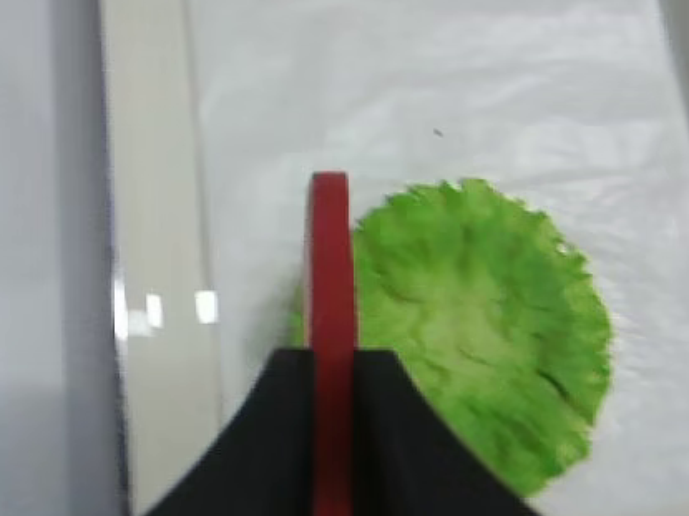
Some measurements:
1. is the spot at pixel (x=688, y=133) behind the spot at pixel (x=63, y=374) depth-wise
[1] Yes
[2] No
1
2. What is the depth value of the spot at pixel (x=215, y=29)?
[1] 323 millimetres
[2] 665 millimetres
1
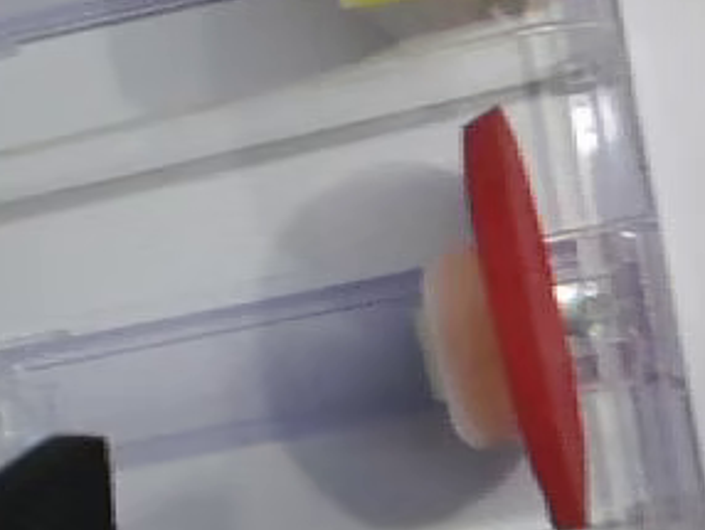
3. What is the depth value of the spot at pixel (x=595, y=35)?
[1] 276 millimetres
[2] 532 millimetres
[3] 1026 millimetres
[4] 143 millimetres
1
